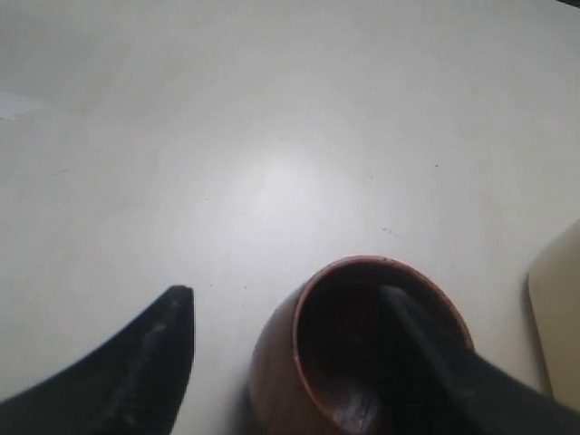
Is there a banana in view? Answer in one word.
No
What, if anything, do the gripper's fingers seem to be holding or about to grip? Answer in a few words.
a dark reddish-brown cup
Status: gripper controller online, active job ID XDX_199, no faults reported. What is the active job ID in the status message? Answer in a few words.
XDX_199
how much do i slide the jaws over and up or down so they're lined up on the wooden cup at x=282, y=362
Left: 0.1cm, then down: 3.1cm
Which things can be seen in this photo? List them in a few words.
brown cup, black gripper fingers, pale surface, cream object at the right edge
